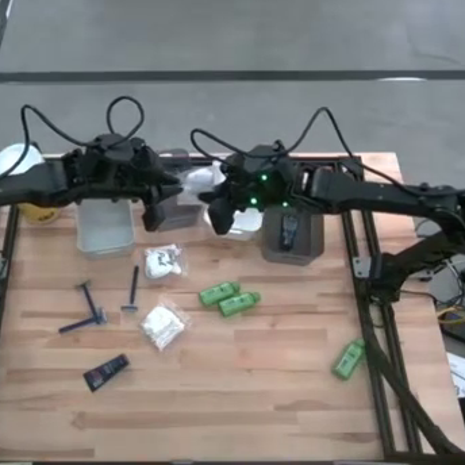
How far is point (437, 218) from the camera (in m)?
0.67
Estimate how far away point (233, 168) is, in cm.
78.1
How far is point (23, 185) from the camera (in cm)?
70.7
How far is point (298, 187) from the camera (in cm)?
72.9
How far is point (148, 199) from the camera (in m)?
0.81
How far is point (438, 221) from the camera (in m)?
0.67
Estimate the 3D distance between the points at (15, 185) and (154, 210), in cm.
23.9
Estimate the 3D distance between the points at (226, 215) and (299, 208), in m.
0.14
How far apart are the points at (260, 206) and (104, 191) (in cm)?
29.0
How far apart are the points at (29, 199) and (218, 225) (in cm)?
33.7
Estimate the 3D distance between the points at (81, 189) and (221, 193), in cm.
27.4
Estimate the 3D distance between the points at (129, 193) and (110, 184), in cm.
4.4
